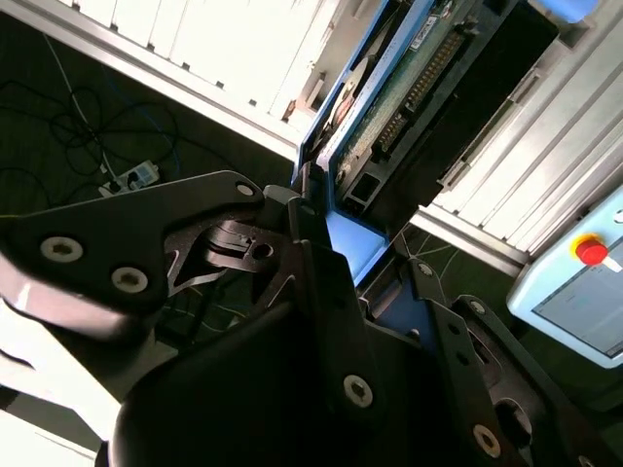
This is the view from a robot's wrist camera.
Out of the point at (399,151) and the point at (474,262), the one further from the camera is the point at (474,262).
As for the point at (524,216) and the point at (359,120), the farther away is the point at (524,216).
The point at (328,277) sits 0.09 metres from the camera.
